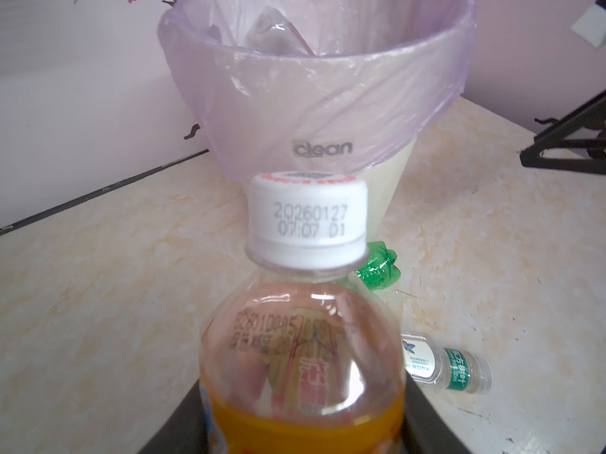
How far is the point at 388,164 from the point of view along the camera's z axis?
24.9cm

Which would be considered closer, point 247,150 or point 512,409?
point 247,150

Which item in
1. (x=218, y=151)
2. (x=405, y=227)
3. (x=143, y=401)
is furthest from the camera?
(x=405, y=227)

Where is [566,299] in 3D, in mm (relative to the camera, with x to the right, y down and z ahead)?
(372, 95, 368)

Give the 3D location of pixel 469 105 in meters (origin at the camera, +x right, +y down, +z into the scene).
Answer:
(0.435, -0.298, 0.657)

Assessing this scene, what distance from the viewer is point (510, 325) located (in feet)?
1.150

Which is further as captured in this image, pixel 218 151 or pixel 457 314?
pixel 457 314

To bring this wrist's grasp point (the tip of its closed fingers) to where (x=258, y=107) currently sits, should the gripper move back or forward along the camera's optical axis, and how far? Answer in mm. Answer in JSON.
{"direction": "forward", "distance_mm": 78}

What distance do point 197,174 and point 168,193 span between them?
0.224 feet

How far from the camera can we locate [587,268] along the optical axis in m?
0.392

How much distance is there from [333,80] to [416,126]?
9.5 cm

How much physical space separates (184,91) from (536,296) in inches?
20.14

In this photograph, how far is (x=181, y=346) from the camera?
0.348 metres

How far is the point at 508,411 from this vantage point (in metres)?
0.299

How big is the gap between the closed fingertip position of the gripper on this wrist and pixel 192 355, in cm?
30.4

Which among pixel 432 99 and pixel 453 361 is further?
pixel 453 361

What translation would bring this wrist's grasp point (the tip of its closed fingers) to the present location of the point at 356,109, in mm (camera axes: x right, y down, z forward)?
(40, -126, 84)

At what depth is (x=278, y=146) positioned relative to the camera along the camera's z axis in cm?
20.5

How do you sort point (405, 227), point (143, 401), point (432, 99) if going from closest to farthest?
point (432, 99), point (143, 401), point (405, 227)

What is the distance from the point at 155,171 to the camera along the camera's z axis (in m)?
0.566

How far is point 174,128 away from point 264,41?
1.043ft

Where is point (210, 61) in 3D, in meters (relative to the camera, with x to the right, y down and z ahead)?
(-0.064, -0.107, 0.169)

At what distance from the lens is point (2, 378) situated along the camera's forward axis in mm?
332

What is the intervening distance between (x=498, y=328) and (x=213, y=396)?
411 millimetres

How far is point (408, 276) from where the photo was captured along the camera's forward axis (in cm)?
39.5

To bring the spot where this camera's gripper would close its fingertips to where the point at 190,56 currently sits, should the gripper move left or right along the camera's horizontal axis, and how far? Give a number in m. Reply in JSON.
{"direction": "left", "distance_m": 0.082}
